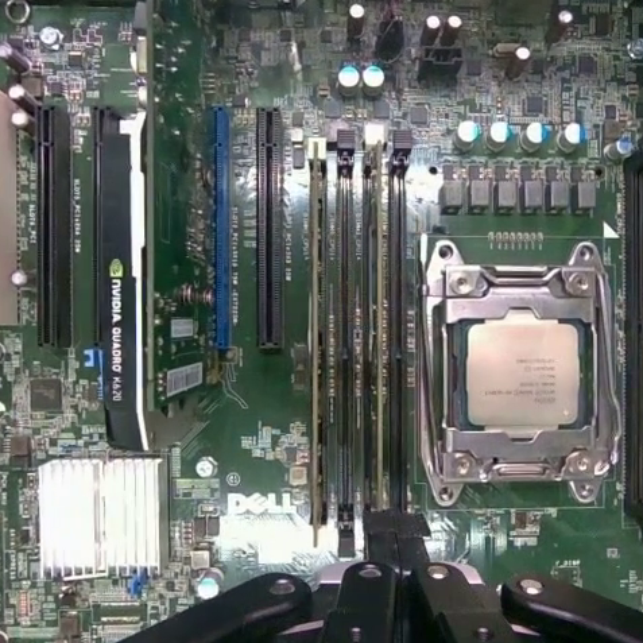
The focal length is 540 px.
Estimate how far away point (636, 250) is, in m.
0.206
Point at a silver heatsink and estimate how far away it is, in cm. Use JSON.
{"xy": [100, 512], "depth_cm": 19.5}
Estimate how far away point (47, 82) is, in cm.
20.3
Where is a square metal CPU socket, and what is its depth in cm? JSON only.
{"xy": [515, 372], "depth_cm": 20.3}
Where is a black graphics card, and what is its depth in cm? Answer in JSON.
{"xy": [119, 271], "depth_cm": 13.6}
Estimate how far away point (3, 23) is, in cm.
20.2
